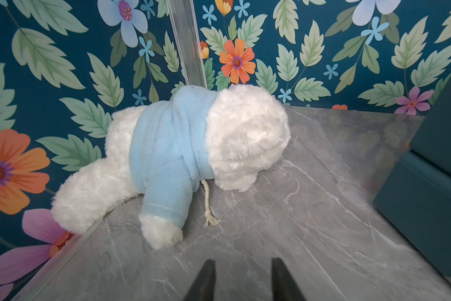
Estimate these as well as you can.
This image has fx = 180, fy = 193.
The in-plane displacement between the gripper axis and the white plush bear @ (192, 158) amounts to 5.6 centimetres left and 0.9 centimetres up.
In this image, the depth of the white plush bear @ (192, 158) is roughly 18.8 centimetres.
